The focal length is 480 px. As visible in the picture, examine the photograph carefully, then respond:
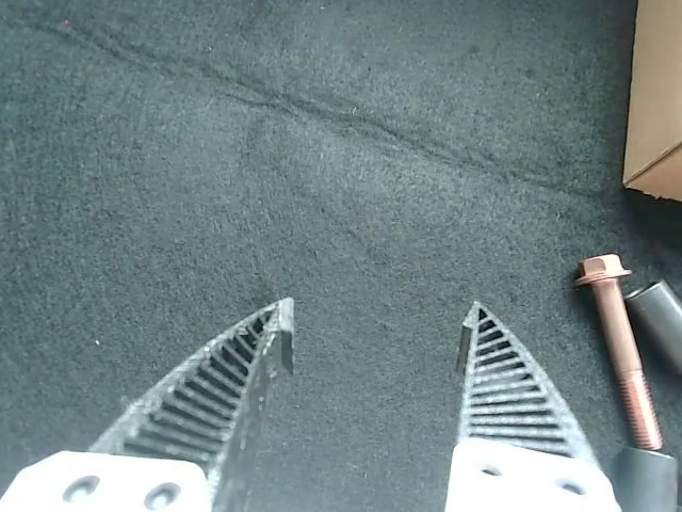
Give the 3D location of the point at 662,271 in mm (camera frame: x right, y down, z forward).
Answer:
(139, 9, 203)

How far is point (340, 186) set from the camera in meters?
0.205

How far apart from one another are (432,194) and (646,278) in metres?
0.095

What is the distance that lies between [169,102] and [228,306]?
0.312ft

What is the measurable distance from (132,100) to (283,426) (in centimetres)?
15.0

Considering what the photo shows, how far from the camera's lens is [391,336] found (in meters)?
0.186

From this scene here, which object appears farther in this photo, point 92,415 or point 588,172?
point 588,172

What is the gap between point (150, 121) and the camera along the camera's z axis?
208 millimetres

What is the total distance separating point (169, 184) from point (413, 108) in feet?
0.369

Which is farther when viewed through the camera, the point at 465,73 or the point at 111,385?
the point at 465,73

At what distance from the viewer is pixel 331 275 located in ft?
0.630

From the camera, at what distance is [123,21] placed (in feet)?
0.734

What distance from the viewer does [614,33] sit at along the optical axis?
245 millimetres

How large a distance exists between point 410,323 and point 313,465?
0.062m

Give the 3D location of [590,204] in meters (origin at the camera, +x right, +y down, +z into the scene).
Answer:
(0.113, -0.020, 0.212)

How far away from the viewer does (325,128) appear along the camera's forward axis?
8.41 inches

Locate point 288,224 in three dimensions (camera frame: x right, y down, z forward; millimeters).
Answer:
(-17, -11, 198)

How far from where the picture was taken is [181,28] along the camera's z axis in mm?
225

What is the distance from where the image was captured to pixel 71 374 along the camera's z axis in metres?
0.173

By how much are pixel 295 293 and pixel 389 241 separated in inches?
1.74
